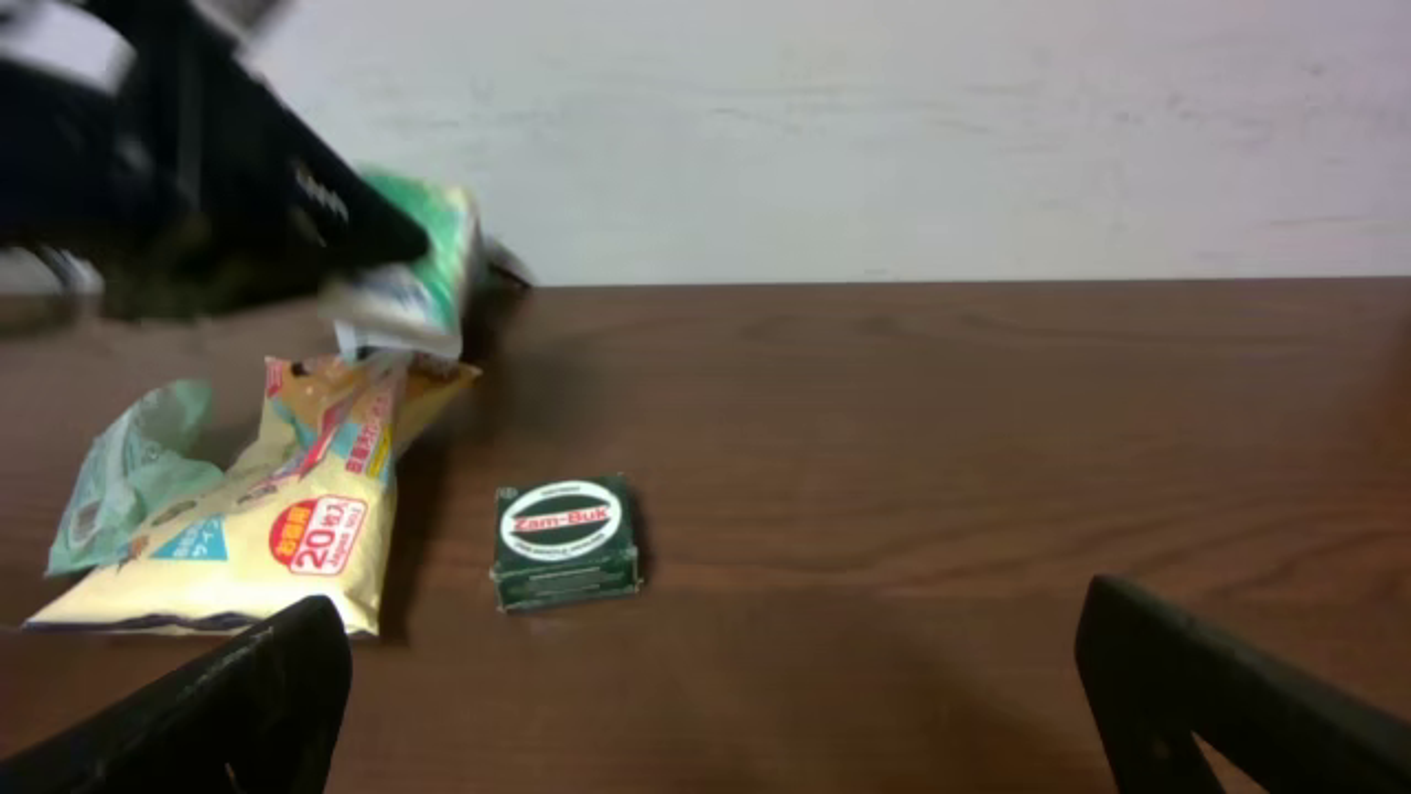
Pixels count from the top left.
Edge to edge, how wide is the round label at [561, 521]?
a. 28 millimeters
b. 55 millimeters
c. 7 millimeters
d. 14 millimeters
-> b. 55 millimeters
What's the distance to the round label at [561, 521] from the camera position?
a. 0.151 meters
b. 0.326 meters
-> b. 0.326 meters
